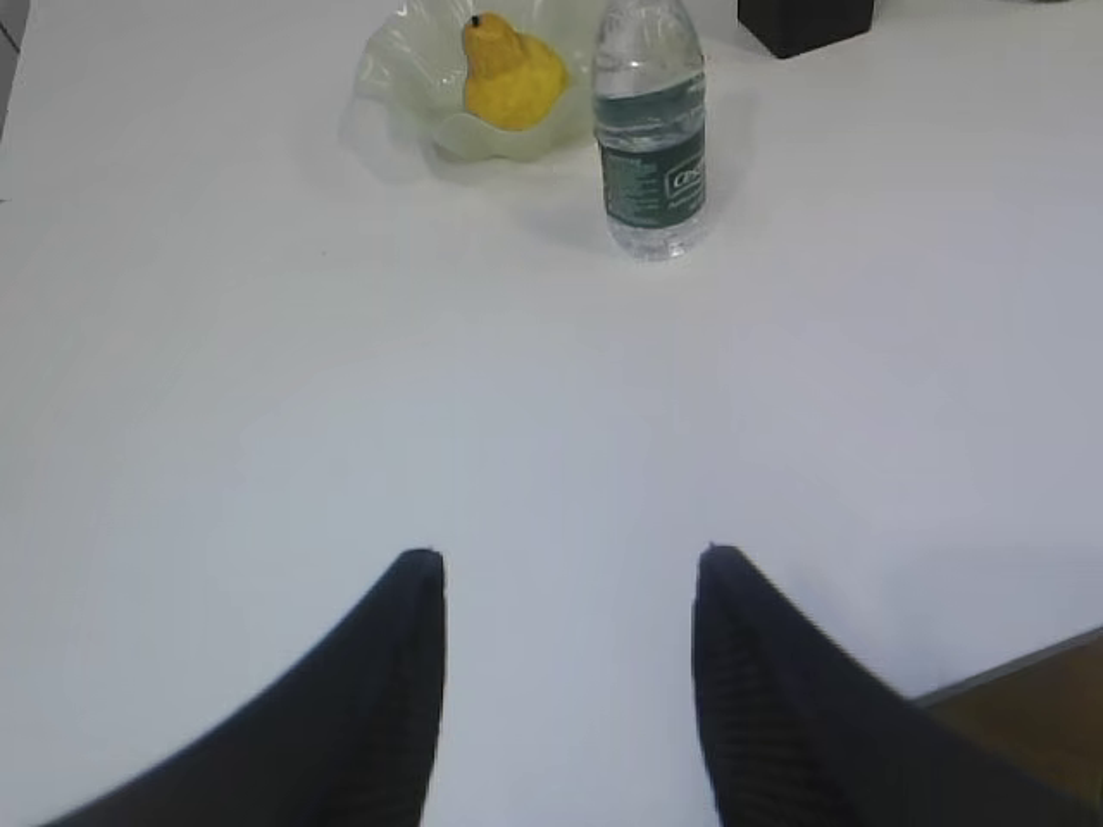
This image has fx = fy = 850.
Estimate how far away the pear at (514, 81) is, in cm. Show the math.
True span: about 6.7 cm
Edge pixels: (466, 53), (554, 106)
Span in pixels = sqrt((554 - 466)^2 + (106 - 53)^2) = 103 px
Distance from the camera = focal length * true span / span in pixels = 850 * 6.7 / 103 = 55.3 cm
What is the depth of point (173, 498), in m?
0.456
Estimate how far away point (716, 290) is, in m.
0.485
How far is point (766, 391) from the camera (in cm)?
43.4
